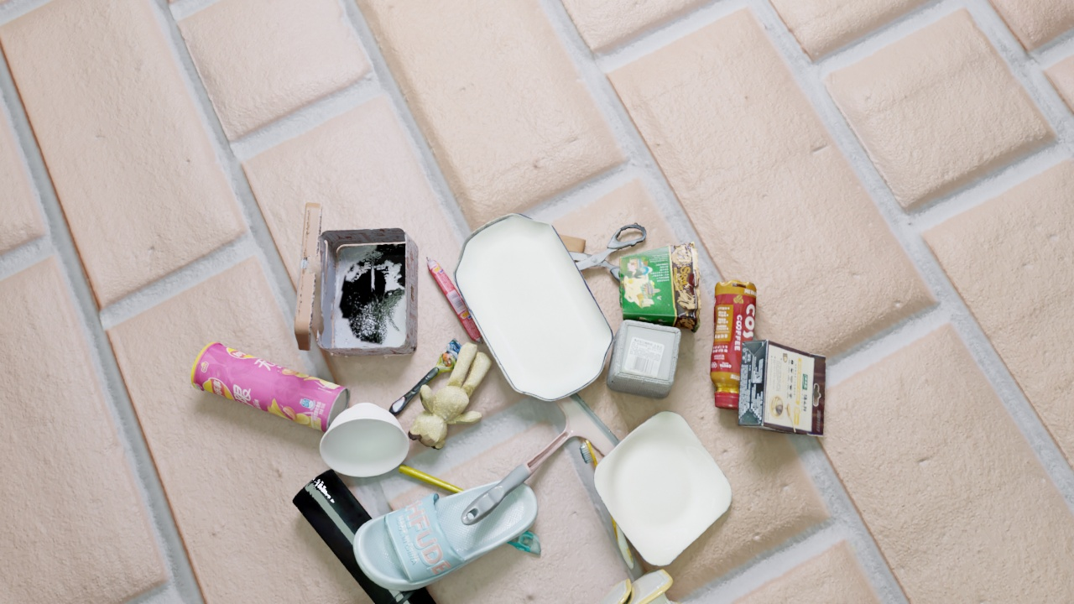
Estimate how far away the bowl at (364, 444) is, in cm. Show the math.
Edge pixels: (320, 440), (410, 440)
Physical size across the view ≈ 12.5 cm
Size in the image = 410 - 320 = 90 px
Focal length ≈ 770 px
Distance from the camera = focal length · physical size / size in the image = 770 · 12.5 / 90 = 106.9 cm
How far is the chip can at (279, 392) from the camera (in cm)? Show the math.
Edge pixels: (195, 361), (341, 412)
Physical size across the view ≈ 21.9 cm
Size in the image = √((341 - 195)² + (412 - 361)²) = 155 px
Distance from the camera = focal length · physical size / size in the image = 770 · 21.9 / 155 = 108.8 cm
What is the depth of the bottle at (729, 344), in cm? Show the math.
Edge pixels: (736, 280), (728, 409)
Physical size across the view ≈ 17.9 cm
Size in the image = √((736 - 728)² + (409 - 280)²) = 129 px
Distance from the camera = focal length · physical size / size in the image = 770 · 17.9 / 129 = 106.8 cm
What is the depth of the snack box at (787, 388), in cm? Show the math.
Edge pixels: (778, 343), (778, 431)
Physical size across the view ≈ 11.8 cm
Size in the image = 431 - 343 = 88 px
Distance from the camera = focal length · physical size / size in the image = 770 · 11.8 / 88 = 103.2 cm
